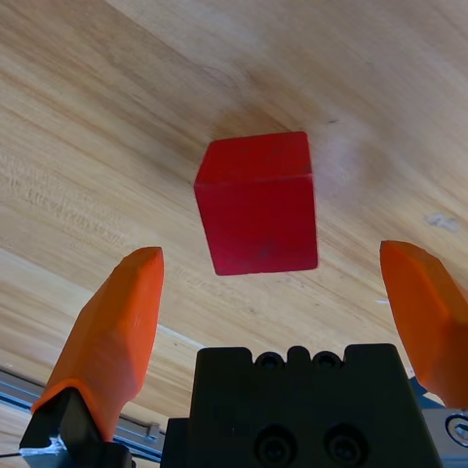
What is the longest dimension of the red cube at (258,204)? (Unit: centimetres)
5.4 centimetres, roughly.
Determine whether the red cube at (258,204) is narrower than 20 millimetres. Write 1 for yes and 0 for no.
0
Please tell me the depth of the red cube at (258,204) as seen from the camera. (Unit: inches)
It's about 5.0 inches away.
